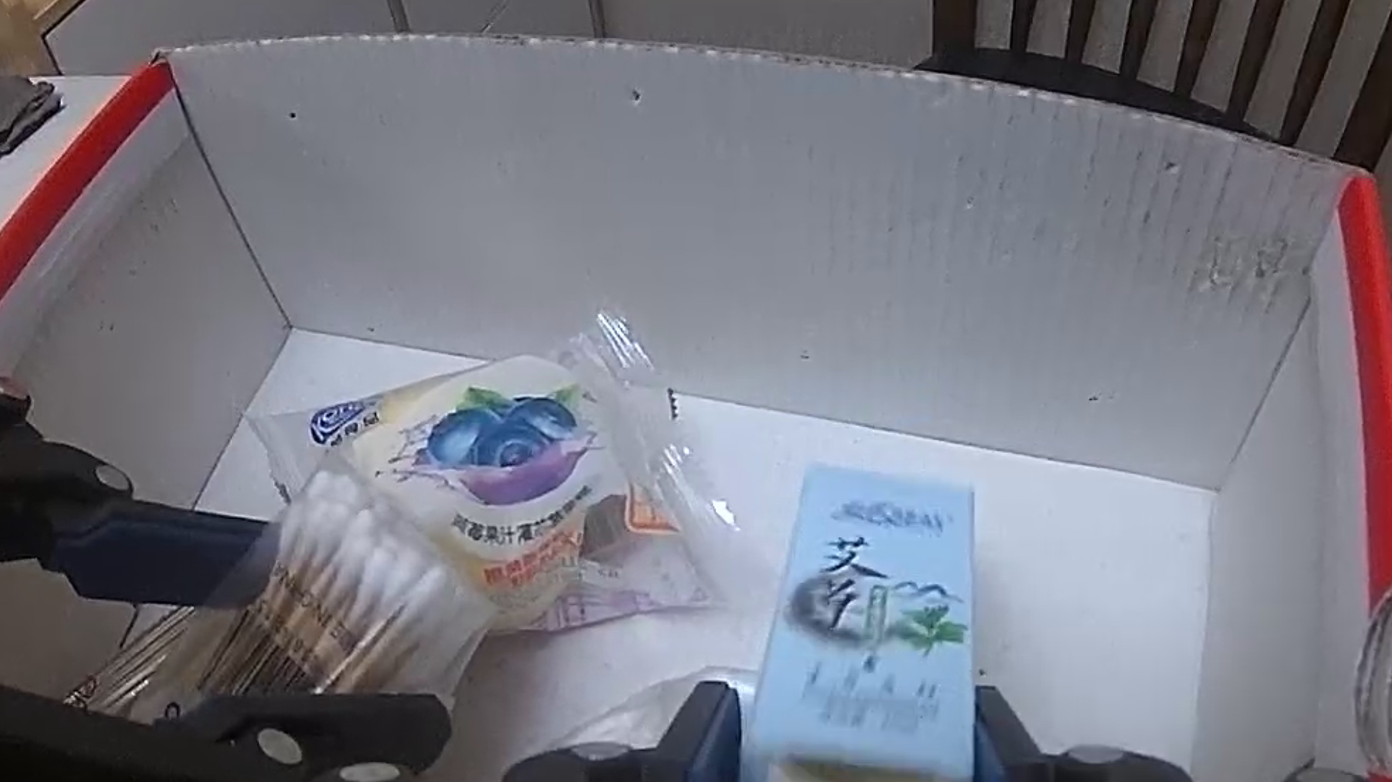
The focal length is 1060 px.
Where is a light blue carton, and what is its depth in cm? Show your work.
Pixel: (860, 719)
Edges: (763, 668), (972, 704)
Span in the image = √((972 - 763)² + (704 - 668)²) = 212 px
Physical span ≈ 2.8 cm
Distance from the camera = focal length × physical span / span in the image = 1060 × 2.8 / 212 = 14.0 cm
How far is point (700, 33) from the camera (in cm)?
104.6
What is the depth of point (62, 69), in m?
0.42
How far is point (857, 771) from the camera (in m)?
0.13
